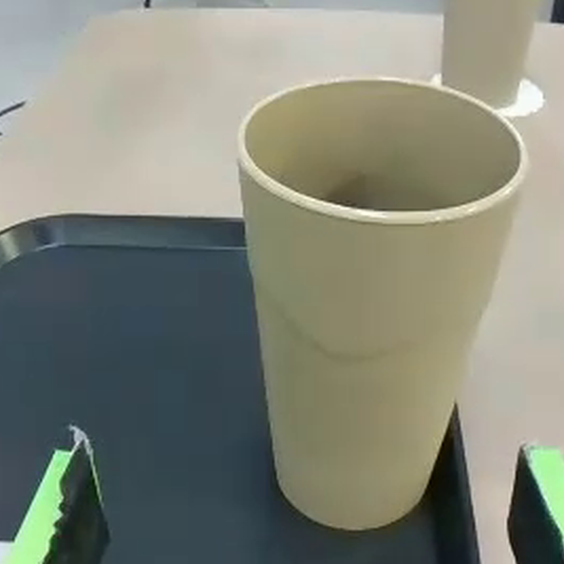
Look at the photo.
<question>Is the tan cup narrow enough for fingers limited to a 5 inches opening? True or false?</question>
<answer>true</answer>
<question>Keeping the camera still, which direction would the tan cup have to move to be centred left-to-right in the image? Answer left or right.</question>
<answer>left</answer>
